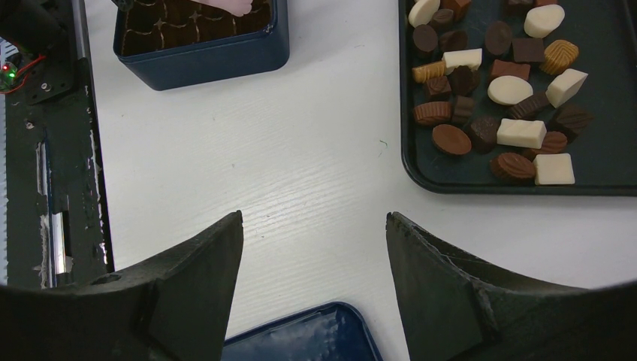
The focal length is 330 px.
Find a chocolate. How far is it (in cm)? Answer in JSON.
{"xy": [452, 142], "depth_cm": 29.8}
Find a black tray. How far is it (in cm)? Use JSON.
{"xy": [598, 26], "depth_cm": 32.5}
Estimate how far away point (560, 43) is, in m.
0.306
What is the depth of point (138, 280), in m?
0.073
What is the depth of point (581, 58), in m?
0.318
